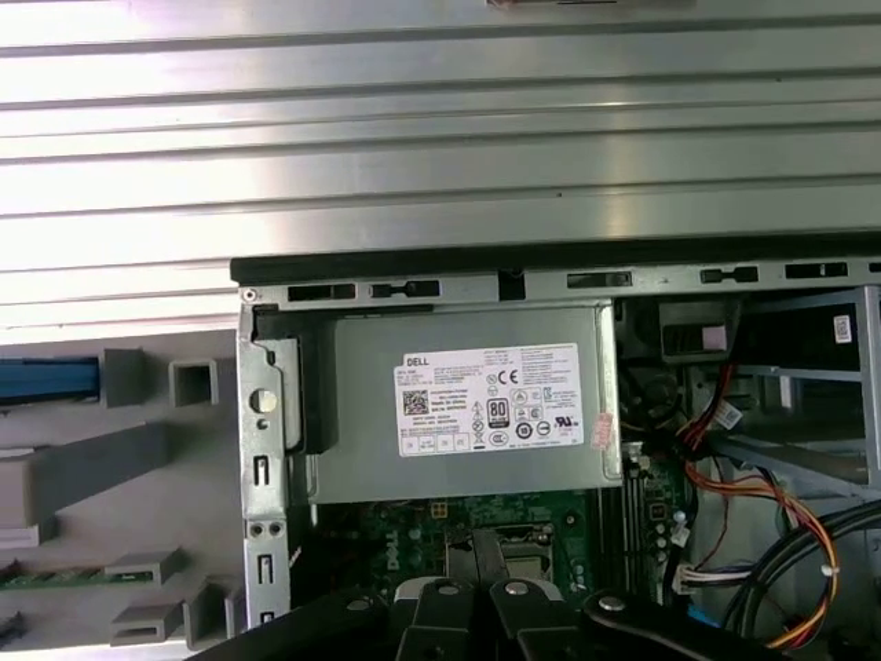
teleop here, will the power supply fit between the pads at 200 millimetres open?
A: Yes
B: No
A
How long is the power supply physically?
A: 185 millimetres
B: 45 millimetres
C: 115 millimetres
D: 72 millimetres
C
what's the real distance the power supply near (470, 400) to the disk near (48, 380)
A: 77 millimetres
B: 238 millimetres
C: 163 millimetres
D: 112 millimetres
B
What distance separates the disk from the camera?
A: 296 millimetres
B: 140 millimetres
A
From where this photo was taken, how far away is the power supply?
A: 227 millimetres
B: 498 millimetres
A
